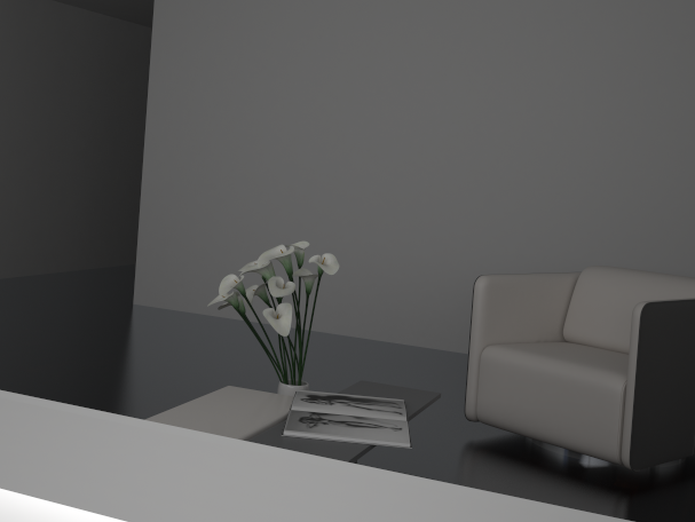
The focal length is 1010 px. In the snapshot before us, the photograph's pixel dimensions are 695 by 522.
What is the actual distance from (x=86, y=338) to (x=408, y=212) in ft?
6.84

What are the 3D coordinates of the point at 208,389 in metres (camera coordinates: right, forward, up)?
(-0.64, 4.67, -0.59)

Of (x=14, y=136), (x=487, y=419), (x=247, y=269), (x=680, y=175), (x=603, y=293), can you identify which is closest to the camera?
(x=247, y=269)

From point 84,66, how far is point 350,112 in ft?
10.4

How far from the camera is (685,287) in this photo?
4.30 meters

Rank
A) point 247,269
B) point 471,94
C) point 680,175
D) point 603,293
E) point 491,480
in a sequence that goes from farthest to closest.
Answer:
point 471,94
point 680,175
point 603,293
point 491,480
point 247,269

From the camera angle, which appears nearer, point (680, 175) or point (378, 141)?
point (680, 175)

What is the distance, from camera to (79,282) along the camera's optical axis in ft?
26.1

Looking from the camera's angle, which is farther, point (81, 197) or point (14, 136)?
point (81, 197)

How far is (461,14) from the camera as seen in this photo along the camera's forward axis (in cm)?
608

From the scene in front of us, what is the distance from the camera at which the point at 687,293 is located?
168 inches

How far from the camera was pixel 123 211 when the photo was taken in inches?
364

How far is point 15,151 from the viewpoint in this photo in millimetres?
7751

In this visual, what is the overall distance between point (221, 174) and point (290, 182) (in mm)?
514

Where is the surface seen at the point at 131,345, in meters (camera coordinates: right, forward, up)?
(-1.20, 5.56, -0.47)

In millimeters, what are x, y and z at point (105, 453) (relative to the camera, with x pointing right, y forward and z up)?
(-108, 449, -86)

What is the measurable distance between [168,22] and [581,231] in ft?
10.2

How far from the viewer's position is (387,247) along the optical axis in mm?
6343

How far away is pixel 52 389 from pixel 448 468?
70.0 inches

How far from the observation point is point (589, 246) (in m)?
5.90

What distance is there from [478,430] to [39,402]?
3737 millimetres

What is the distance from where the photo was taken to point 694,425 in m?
4.06
